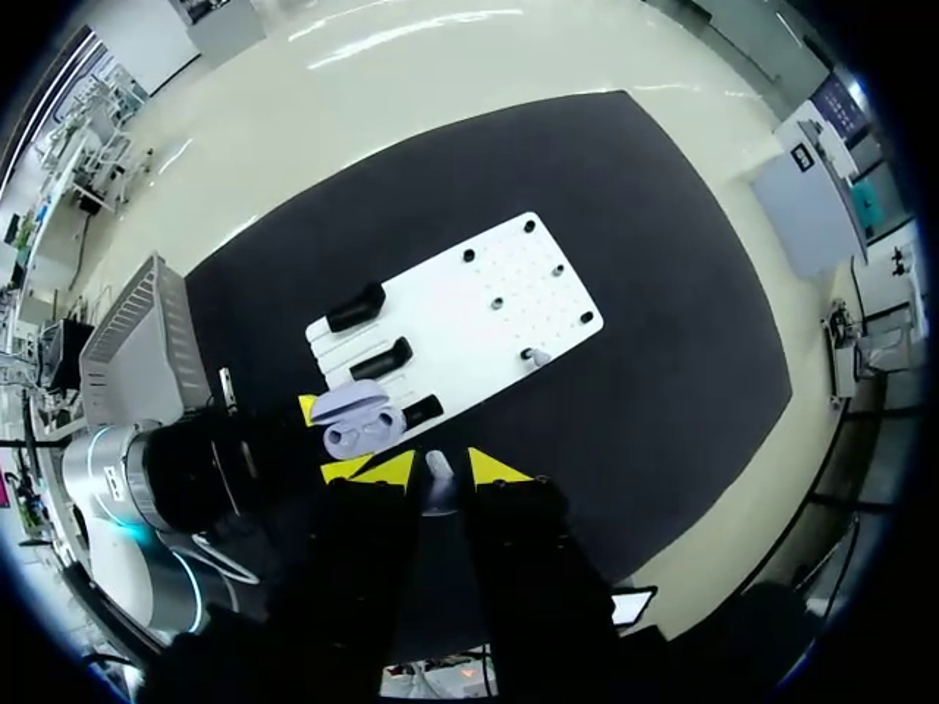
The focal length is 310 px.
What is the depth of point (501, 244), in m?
0.333
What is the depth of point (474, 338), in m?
0.317
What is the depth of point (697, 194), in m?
0.349
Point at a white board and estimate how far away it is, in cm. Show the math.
Pixel: (467, 343)
Opposite edges: (417, 266), (490, 396)
Span in the image = √((490 - 417)² + (396 - 266)²) = 149 px
True span ≈ 15.8 cm
Depth = focal length · true span / span in the image = 310 · 15.8 / 149 = 32.9 cm
